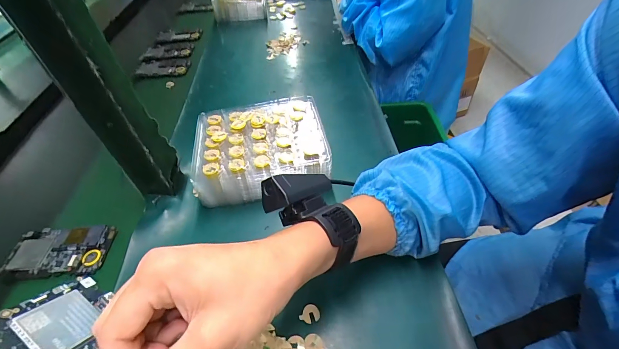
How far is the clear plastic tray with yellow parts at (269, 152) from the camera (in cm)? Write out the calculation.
Endpoints: (191, 164), (327, 140)
Actual span: about 20.6 cm
Span in the image = sqrt((327 - 191)^2 + (164 - 140)^2) = 138 px
Focal length: about 300 px
Distance from the camera = focal length * actual span / span in the image = 300 * 20.6 / 138 = 44.8 cm
